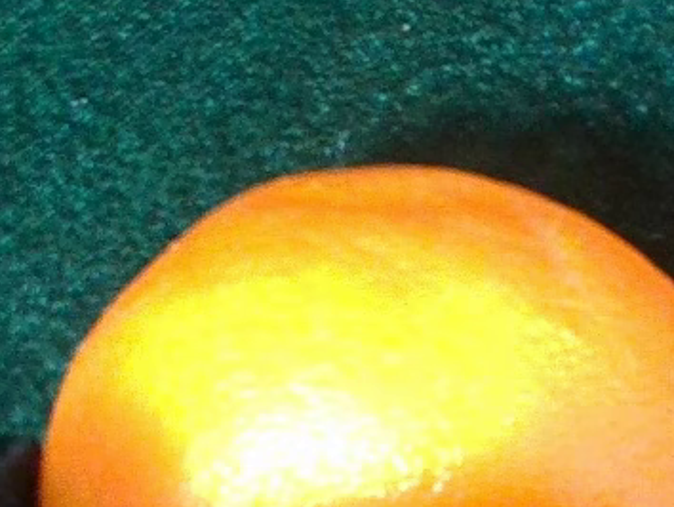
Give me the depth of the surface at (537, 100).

About 14.4 cm

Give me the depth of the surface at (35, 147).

About 15.3 cm

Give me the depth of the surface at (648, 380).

About 10.0 cm

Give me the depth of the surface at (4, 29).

About 15.3 cm

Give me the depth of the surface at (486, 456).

About 9.4 cm

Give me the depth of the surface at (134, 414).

About 10.1 cm

